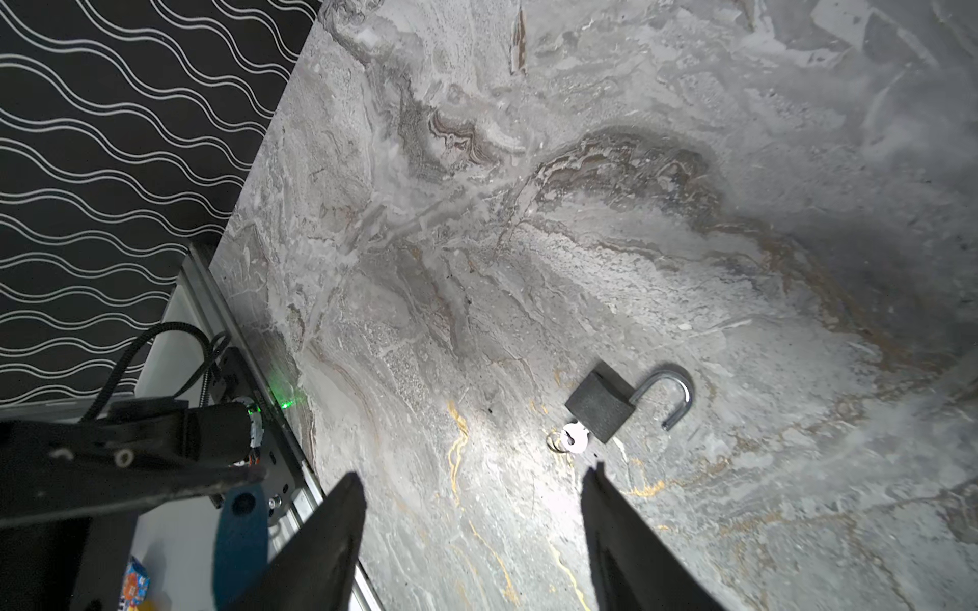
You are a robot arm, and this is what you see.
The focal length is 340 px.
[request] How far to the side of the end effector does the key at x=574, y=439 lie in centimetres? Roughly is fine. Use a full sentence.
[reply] The lateral move that lines the hand up with the key at x=574, y=439 is 7 cm right.
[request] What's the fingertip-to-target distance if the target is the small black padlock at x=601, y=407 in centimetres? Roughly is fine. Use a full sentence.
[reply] Right now, the small black padlock at x=601, y=407 is 14 cm from the gripper tips.
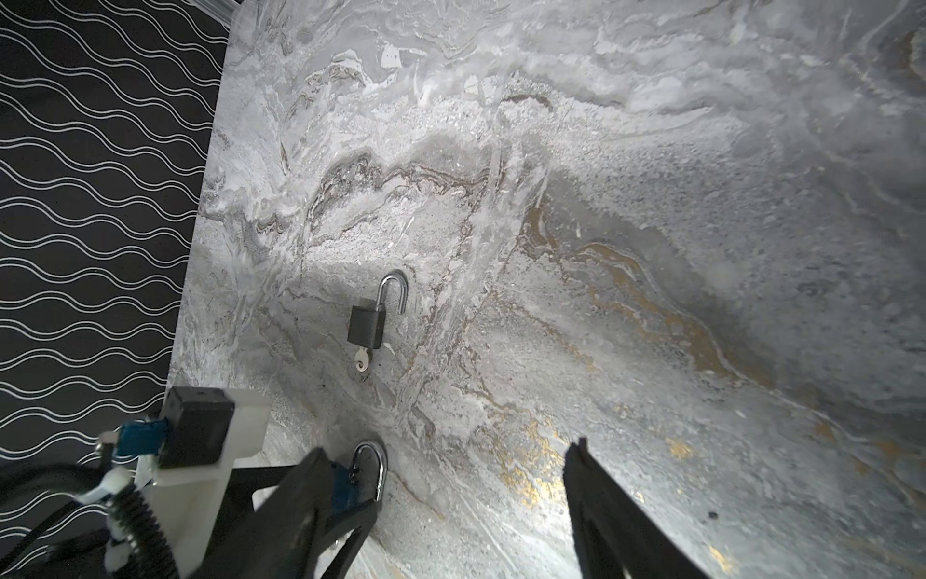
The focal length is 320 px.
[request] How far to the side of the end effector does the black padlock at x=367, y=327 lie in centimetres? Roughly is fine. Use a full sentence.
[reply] The lateral move that lines the hand up with the black padlock at x=367, y=327 is 6 cm left.
